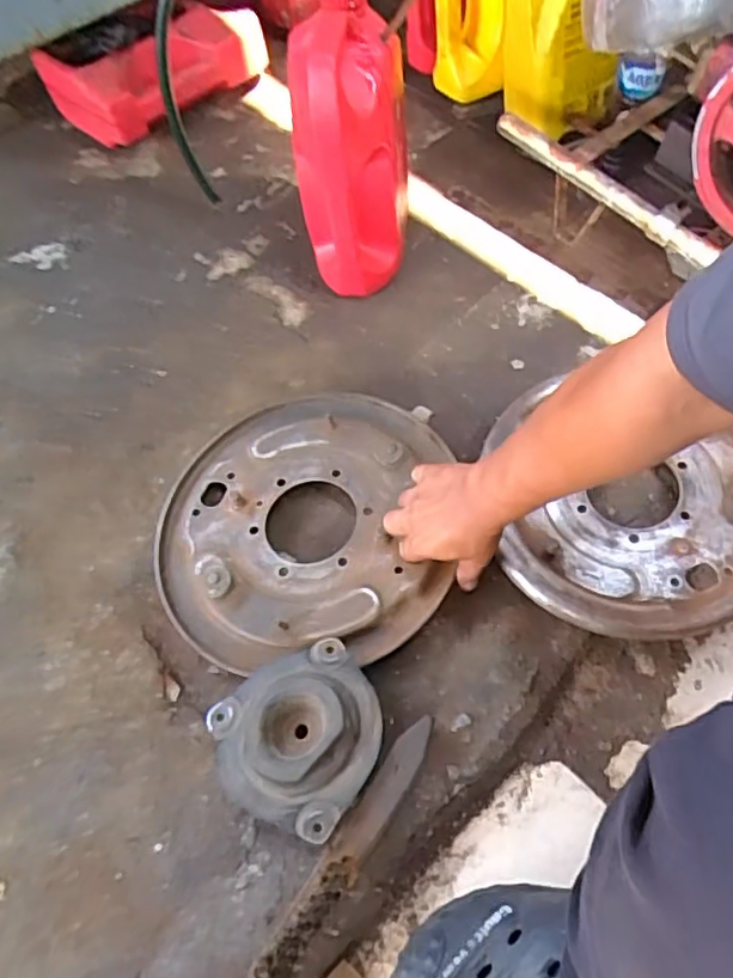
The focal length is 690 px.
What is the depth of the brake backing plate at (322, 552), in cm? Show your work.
Edge pixels: (153, 565), (451, 567)
Actual size ~ 29.4 cm
Size in pixels = sqrt((451 - 153)**2 + (567 - 565)**2) = 298 px
Distance = focal length * actual size / size in pixels = 690 * 29.4 / 298 = 68.1 cm
